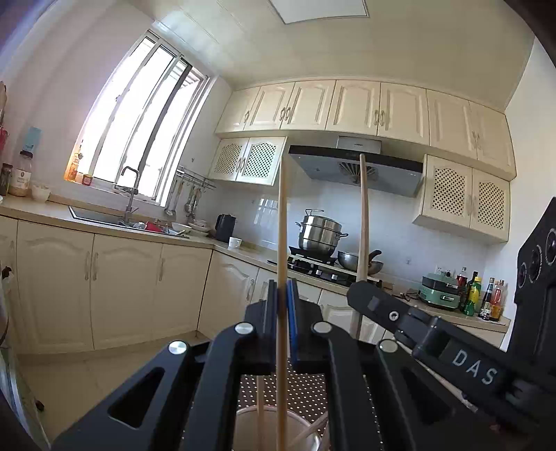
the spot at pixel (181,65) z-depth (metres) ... 1.4
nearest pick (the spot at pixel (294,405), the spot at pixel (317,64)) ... spot at pixel (294,405)
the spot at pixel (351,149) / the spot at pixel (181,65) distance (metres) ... 1.7
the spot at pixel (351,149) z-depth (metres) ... 1.3
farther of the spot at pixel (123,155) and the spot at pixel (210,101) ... spot at pixel (210,101)
